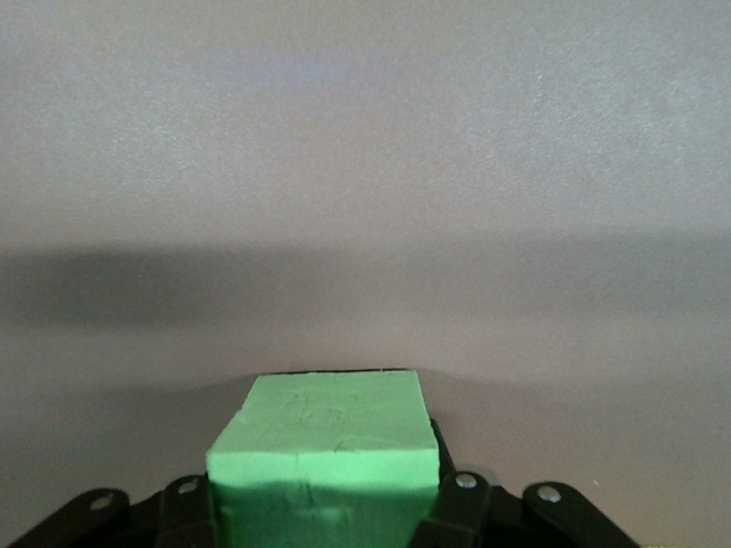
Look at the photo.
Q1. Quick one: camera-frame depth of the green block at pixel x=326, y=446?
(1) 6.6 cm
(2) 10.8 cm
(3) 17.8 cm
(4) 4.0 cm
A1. (2)

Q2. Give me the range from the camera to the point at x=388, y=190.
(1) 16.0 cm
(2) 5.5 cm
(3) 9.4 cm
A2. (1)

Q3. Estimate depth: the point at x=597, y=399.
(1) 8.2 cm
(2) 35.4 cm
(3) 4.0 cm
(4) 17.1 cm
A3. (4)

